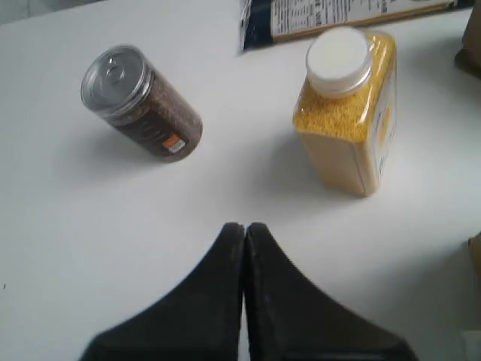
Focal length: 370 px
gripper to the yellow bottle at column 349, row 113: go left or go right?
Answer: Right
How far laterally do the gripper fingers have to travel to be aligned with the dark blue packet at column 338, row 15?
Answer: Right by 11.4 cm
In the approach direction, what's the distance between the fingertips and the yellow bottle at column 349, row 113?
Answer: 14.6 cm
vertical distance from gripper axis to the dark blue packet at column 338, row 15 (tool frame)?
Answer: Up by 8.5 cm
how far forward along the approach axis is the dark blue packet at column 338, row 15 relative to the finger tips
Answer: 35.1 cm
